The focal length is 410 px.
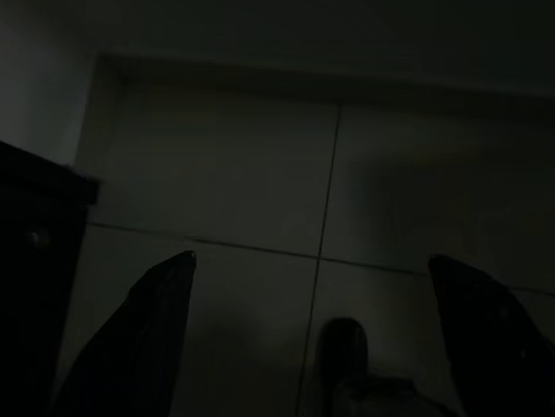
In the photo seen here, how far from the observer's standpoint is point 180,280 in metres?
0.10

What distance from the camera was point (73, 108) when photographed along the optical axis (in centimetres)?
62.4

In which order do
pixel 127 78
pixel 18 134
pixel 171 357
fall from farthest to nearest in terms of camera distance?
pixel 127 78 > pixel 18 134 > pixel 171 357

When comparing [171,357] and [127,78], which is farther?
[127,78]

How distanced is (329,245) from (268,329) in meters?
0.16

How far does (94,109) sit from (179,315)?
66.8 cm

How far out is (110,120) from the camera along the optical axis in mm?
713

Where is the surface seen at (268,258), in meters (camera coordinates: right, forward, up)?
(-0.014, 0.648, -0.079)

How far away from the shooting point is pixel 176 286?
0.301ft

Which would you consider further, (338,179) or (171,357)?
(338,179)

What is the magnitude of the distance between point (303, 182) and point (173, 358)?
587mm

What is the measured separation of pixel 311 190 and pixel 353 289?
0.17 metres

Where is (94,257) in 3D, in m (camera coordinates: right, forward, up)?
(-0.306, 0.685, -0.082)

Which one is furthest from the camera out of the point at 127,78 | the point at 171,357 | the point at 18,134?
the point at 127,78

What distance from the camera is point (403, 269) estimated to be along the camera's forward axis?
0.62 metres

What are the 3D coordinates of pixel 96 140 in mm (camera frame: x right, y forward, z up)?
(-300, 685, 112)

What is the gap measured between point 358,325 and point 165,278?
0.56m

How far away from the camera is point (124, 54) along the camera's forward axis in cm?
65.9

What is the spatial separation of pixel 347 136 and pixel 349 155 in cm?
3.2

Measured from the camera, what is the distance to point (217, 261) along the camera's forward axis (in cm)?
65.9

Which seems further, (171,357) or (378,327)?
(378,327)

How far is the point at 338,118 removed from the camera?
67.8 centimetres

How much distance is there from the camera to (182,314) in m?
0.10
